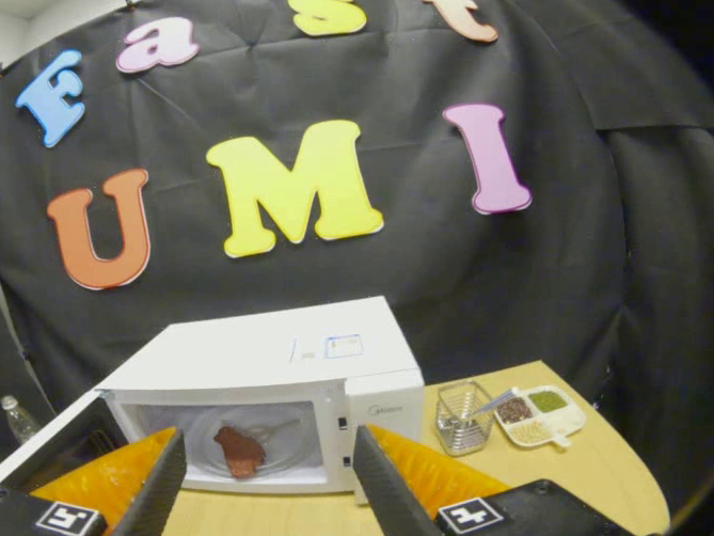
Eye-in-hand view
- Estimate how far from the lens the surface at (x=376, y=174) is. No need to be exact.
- 76 cm
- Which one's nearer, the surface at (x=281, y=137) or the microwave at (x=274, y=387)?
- the microwave at (x=274, y=387)
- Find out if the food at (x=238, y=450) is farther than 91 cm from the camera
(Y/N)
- N
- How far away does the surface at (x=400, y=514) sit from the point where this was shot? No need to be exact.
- 8 cm
